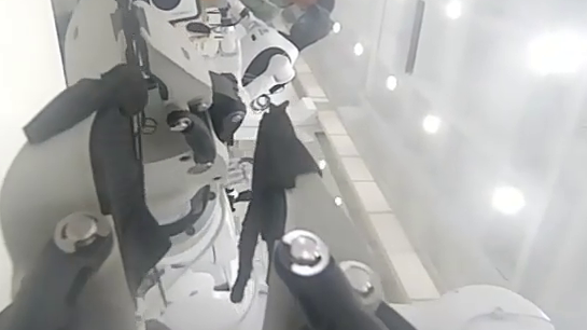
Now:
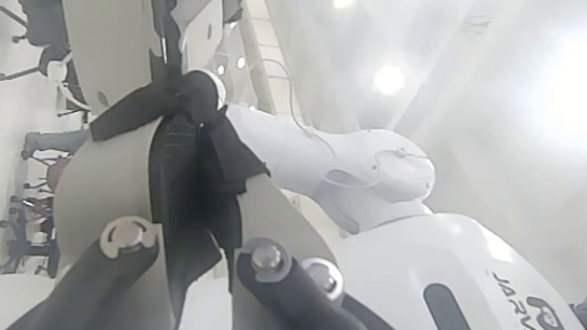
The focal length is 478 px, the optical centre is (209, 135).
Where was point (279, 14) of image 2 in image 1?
[368, 149]
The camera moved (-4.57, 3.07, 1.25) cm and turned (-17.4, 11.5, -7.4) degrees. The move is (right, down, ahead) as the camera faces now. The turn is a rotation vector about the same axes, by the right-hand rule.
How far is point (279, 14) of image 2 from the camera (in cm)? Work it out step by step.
Same point in image 1: (368, 149)
Lens distortion: small
With the camera's turn undone = (368, 149) rotated by (17.4, -11.5, 7.4) degrees = (276, 17)
Parallax in x = 276 - 279 = -3 px, too small to triangulate
Estimated depth ≈ 661.4 cm
